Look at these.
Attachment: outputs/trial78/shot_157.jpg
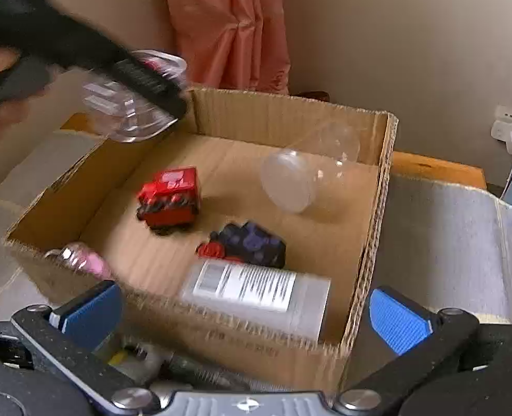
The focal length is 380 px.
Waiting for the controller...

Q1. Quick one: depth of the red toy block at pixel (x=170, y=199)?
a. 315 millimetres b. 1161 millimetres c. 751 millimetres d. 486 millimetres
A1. a

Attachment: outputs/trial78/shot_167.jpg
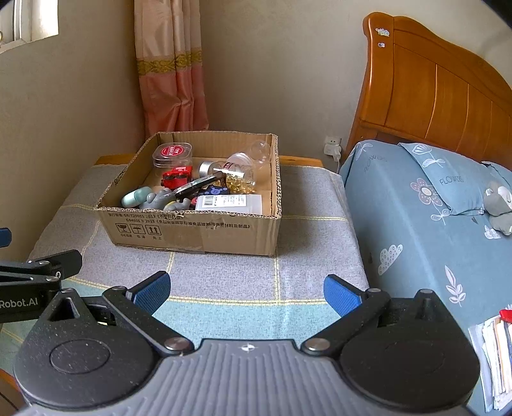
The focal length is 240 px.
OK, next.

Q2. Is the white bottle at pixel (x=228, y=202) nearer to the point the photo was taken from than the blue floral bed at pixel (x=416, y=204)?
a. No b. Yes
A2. b

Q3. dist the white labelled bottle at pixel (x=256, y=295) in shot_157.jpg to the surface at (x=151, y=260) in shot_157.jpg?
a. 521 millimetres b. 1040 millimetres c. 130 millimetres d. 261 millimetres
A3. c

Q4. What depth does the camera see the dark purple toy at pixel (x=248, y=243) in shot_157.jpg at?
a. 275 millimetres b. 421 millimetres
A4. a

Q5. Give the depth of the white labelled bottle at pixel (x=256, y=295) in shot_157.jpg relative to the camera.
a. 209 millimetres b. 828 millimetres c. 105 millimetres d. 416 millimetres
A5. a

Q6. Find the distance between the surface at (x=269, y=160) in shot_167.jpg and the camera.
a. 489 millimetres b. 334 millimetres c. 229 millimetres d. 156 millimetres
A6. a

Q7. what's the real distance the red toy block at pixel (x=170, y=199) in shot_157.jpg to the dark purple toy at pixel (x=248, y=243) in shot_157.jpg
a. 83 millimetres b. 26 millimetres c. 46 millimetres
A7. a

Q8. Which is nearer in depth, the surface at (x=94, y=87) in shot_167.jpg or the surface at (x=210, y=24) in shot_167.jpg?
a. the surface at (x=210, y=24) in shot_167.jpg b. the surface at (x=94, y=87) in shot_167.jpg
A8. b

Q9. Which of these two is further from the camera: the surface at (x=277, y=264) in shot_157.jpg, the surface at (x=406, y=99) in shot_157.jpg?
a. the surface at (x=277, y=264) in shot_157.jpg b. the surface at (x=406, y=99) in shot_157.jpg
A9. b

